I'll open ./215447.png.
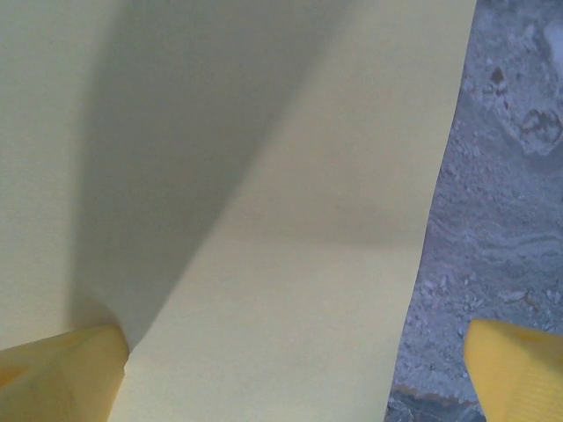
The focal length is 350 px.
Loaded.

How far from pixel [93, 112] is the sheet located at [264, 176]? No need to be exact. About 45 mm.
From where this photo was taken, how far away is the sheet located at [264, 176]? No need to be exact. About 96 mm.
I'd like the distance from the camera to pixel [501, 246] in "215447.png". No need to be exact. About 130 mm.
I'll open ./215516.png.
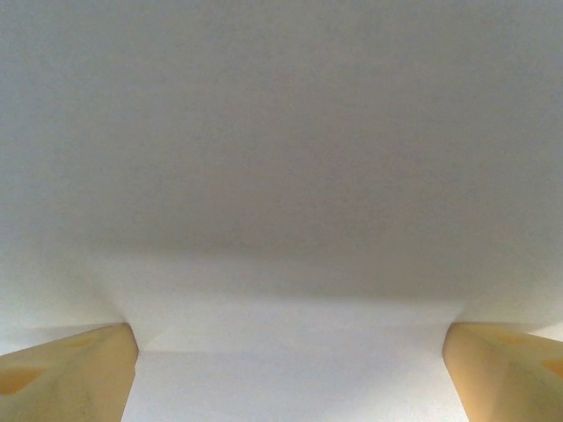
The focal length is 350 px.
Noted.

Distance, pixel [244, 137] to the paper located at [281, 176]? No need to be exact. About 10 mm.
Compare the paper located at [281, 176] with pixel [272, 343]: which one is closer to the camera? The paper located at [281, 176].
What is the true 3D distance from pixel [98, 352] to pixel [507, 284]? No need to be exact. About 95 mm.
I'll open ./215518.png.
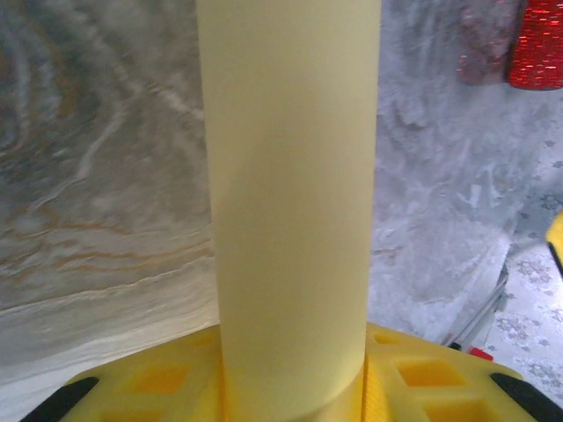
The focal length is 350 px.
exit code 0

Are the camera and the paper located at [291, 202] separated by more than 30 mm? Yes.
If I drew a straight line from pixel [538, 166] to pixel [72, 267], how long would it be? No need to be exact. About 590 mm.
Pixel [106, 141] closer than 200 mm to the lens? Yes.
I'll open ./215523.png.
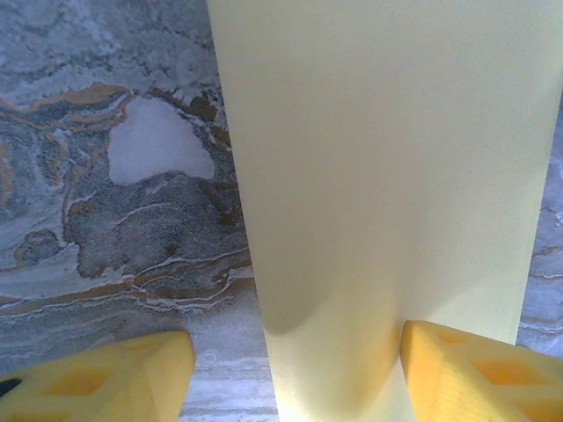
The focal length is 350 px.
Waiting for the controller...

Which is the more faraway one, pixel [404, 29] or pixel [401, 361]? Pixel [401, 361].
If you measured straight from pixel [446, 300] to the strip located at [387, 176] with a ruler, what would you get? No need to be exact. About 47 mm.
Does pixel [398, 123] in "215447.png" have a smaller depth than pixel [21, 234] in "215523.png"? No.
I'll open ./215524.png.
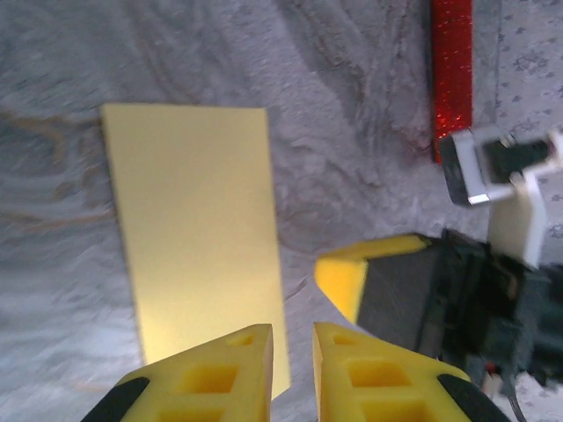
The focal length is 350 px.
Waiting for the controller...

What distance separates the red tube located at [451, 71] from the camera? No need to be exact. About 357 mm.
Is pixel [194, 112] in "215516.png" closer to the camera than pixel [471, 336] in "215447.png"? Yes.
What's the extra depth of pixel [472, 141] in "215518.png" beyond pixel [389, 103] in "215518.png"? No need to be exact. About 95 mm.
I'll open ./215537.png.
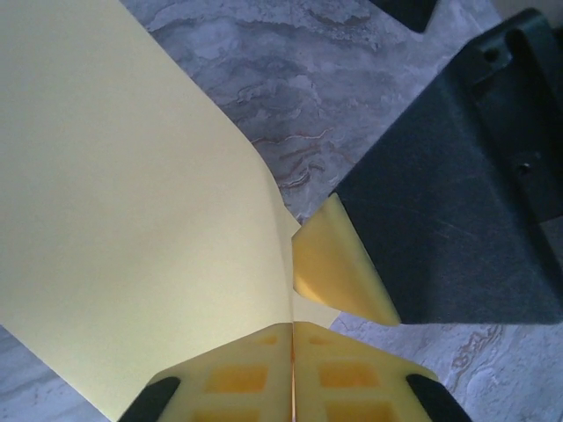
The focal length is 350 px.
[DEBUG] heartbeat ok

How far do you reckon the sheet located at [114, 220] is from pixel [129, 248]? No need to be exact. About 11 mm.
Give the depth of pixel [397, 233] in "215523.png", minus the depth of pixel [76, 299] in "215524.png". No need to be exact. -60 mm.
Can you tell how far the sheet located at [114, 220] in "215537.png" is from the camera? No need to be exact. About 122 mm.
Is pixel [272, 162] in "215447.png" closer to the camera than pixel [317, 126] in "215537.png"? Yes.
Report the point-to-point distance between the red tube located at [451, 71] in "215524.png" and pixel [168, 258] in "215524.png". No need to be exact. About 339 mm.
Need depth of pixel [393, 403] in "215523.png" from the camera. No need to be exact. About 111 mm.
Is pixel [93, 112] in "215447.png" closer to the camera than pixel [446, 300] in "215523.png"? Yes.
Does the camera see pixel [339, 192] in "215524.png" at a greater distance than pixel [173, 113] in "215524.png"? Yes.
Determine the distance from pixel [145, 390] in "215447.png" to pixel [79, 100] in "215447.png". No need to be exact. About 81 mm.
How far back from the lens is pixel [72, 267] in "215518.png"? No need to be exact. About 85 mm.
